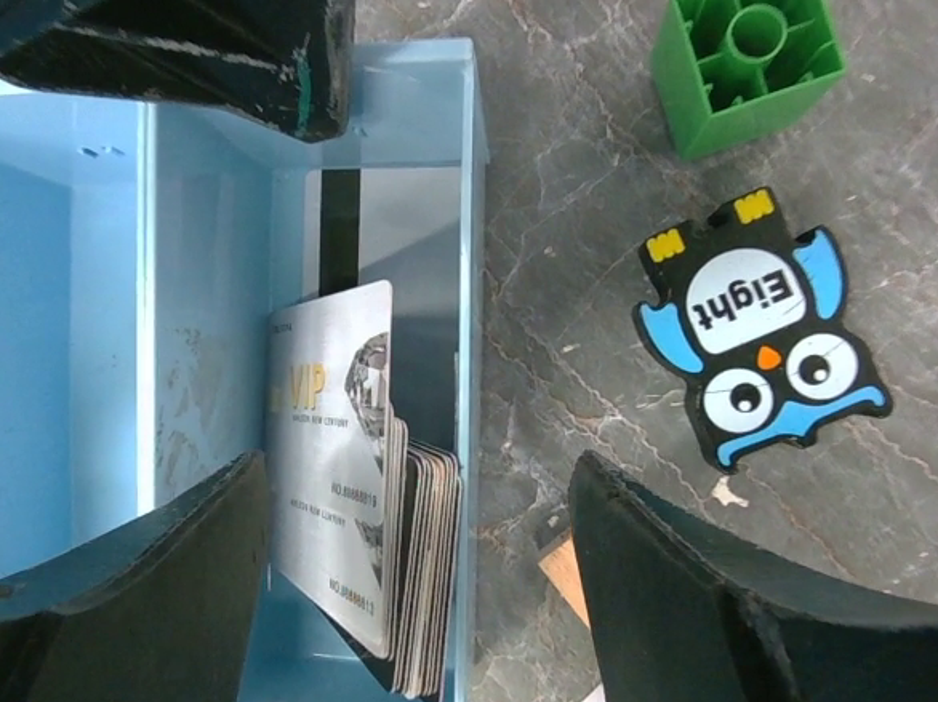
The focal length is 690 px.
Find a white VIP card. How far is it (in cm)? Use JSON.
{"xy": [327, 335], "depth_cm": 17.9}
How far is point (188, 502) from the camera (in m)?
0.112
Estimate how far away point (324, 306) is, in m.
0.182
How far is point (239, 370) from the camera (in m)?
0.202
